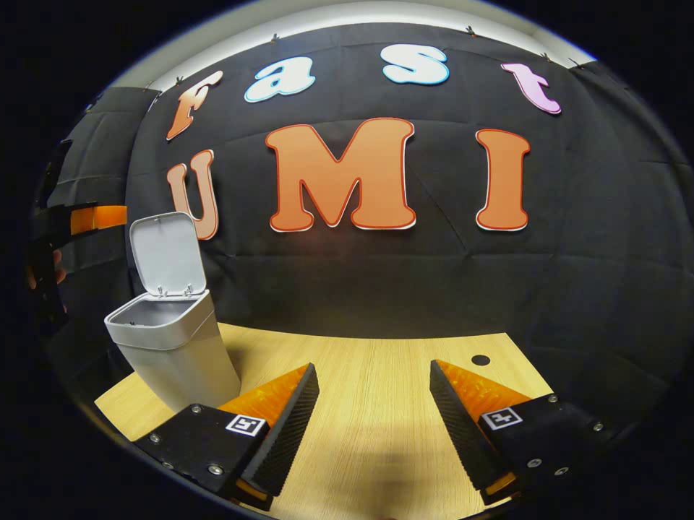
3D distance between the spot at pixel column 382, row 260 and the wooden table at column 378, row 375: 31.9 cm
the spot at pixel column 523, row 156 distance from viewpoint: 39.5 cm
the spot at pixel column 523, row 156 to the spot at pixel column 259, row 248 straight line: 75.1 cm
